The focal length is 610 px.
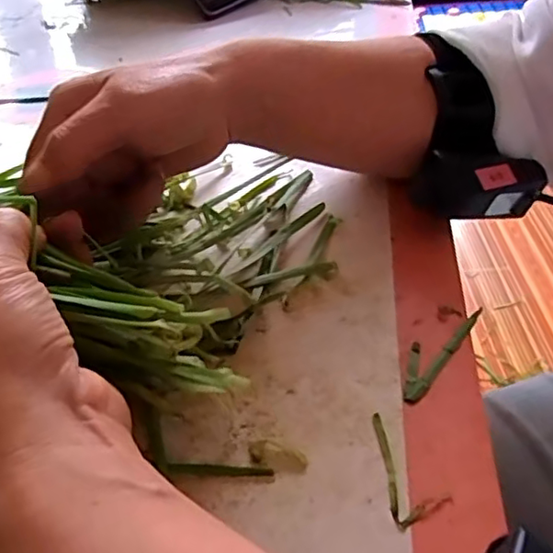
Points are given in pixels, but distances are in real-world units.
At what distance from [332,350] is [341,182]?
0.424ft

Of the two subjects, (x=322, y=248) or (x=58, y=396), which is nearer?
(x=58, y=396)

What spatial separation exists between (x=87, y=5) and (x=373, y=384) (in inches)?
21.26

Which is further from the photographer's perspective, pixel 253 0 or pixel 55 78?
pixel 253 0

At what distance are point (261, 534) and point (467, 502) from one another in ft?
0.250

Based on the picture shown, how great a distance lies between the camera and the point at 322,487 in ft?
0.789

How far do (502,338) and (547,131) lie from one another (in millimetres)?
922

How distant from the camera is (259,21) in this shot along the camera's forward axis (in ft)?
1.886

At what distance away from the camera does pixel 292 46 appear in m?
0.303

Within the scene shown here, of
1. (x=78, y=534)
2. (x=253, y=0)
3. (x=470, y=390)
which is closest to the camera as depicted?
(x=78, y=534)

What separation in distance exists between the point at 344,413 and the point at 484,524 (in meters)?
0.063

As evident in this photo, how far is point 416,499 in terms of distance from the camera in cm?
23.7

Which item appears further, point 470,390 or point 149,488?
point 470,390

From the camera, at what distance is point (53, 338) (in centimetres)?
18.0

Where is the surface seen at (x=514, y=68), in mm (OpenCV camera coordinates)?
(125, -112, 326)

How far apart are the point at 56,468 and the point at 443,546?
0.460 feet

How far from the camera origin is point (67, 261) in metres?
0.238

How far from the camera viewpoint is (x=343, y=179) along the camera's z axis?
0.377 m

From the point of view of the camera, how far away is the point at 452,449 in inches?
9.93

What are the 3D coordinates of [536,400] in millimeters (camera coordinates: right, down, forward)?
(154, 72, 387)

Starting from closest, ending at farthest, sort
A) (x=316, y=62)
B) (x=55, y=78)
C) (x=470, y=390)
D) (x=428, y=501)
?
1. (x=428, y=501)
2. (x=470, y=390)
3. (x=316, y=62)
4. (x=55, y=78)

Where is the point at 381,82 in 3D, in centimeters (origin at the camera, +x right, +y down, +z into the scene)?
(5.5, -10.5, 32.5)

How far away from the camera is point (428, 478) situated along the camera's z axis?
243 millimetres
